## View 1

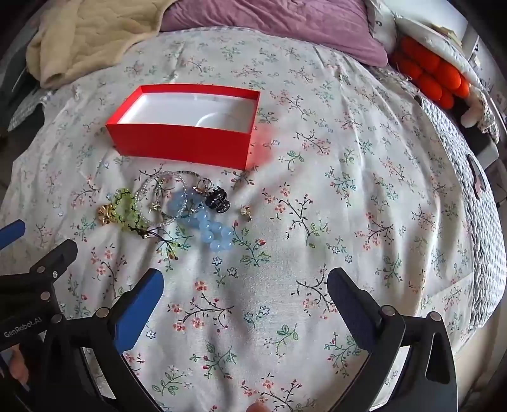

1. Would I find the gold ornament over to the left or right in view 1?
left
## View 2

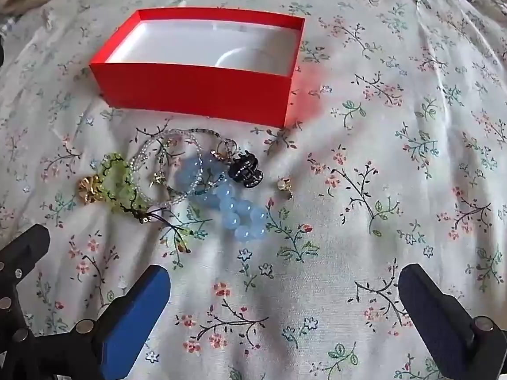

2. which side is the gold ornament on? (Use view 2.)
left
